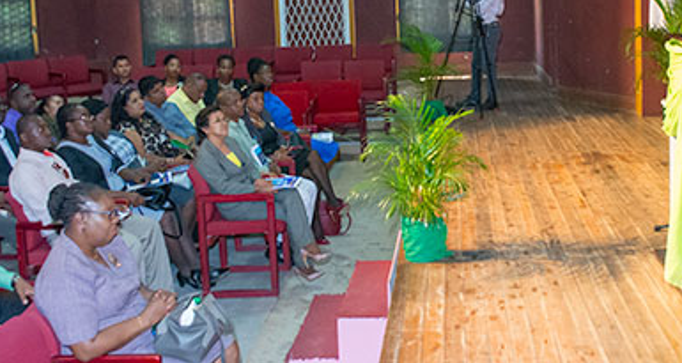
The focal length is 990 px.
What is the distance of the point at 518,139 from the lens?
8.65 meters

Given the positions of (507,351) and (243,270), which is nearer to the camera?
(507,351)

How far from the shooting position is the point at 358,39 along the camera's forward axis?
16201 millimetres

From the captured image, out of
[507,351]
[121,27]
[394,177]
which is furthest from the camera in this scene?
[121,27]

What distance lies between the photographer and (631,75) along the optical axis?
31.4 feet

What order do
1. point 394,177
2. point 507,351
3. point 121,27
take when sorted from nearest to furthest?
point 507,351, point 394,177, point 121,27

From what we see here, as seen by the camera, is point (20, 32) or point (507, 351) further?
point (20, 32)

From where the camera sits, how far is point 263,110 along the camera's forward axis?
7.78 metres

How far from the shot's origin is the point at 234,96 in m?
6.63

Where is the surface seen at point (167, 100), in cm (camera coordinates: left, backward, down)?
(144, -827, -68)

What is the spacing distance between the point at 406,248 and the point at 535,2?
1150 centimetres

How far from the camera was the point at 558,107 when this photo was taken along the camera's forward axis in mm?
10863

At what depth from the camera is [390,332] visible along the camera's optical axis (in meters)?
3.91

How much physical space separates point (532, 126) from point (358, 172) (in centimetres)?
175

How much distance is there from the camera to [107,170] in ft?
20.7

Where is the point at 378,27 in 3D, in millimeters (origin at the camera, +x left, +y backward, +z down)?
(-610, -16123, -2525)

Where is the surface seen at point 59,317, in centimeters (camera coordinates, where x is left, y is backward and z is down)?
(95, -340, 46)

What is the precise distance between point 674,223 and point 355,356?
144 cm

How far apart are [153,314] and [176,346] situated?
0.14m

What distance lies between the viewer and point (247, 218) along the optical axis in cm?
584

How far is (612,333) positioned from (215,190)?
2.73 m

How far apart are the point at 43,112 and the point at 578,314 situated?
4662 mm

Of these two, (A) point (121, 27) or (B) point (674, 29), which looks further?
(A) point (121, 27)
